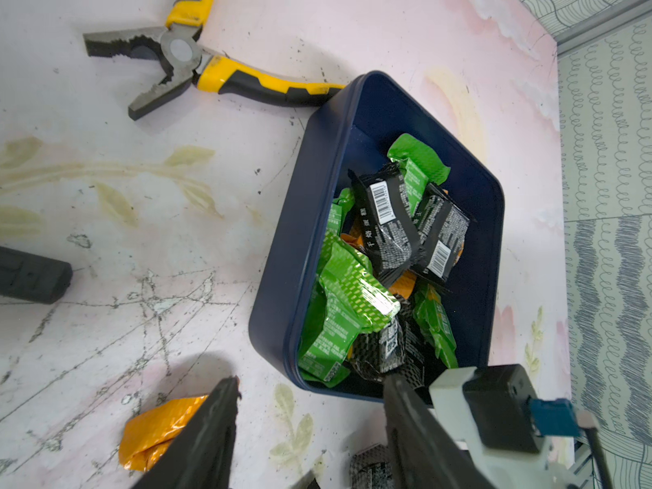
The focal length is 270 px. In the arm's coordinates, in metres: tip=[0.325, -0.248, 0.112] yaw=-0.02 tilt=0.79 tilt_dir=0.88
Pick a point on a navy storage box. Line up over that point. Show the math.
Navy storage box: pixel (299, 221)
Going straight down, the gripper lands at: (233, 339)
Gap right in the picture ≈ 0.029 m
Gap up in the picture ≈ 0.069 m
Picture right, in the arm's axes = (cos(yaw), sin(yaw)) = (cos(-0.02), sin(-0.02)) = (1.000, -0.020)
Picture up, in the arm's axes = (-sin(yaw), cos(yaw)) = (0.020, 1.000)
Move = gap right × picture right + gap up × picture up = 0.029 × (1.000, -0.020) + 0.069 × (0.020, 1.000) = (0.030, 0.068) m
Target = tip + move = (0.325, -0.248) + (0.030, 0.068) = (0.355, -0.180) m
Length of the move = √(0.030² + 0.068²) = 0.074 m
Already lined up (within 0.02 m)? 0.074 ≥ 0.02, so no
